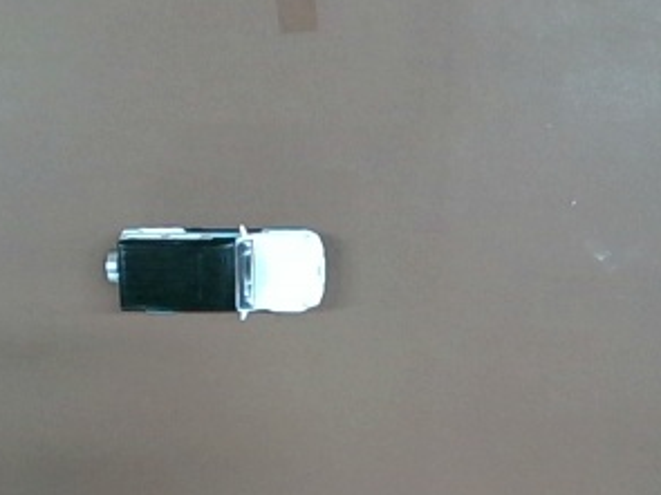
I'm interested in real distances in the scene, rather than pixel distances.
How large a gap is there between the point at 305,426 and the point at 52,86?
0.272 m

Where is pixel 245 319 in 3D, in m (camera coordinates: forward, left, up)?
(0.541, 0.053, -0.046)

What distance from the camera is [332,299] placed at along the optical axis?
566 millimetres

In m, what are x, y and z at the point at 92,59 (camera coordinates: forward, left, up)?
(0.556, 0.149, 0.116)

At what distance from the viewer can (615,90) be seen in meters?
0.554

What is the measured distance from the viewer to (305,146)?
0.559 meters

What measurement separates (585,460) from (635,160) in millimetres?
198

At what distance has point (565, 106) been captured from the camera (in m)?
0.555

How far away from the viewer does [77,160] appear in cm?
56.1

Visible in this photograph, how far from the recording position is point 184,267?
52.7 cm

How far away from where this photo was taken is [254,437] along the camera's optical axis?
573mm

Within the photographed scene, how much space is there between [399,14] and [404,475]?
296mm

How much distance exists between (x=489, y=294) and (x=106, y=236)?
9.87 inches

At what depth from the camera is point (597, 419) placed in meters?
0.570

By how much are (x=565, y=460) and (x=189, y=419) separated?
0.254 metres

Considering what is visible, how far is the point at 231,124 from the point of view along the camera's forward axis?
55.9 centimetres

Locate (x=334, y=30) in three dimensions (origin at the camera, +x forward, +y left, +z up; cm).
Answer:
(55.3, -0.3, 13.2)

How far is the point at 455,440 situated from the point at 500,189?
0.547 ft
